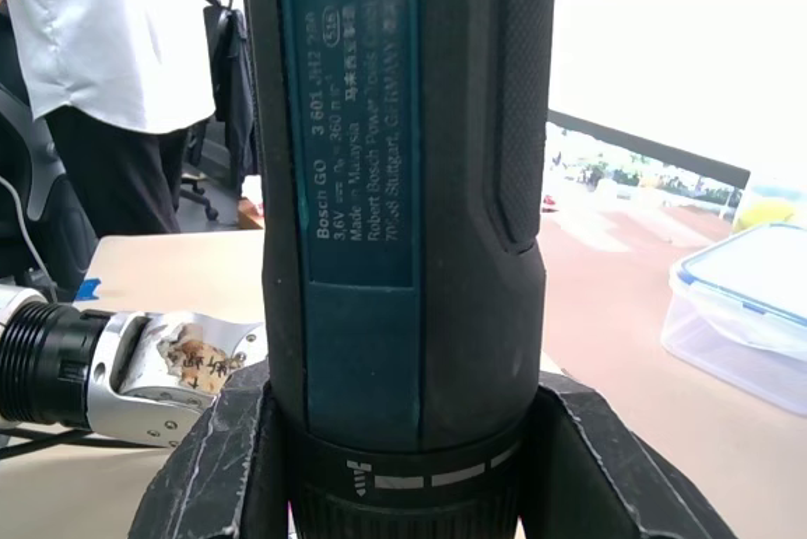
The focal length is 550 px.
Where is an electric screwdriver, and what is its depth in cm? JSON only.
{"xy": [402, 91], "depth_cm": 5.8}
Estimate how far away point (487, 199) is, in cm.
6.2
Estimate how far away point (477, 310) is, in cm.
6.5
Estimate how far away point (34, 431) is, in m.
0.291
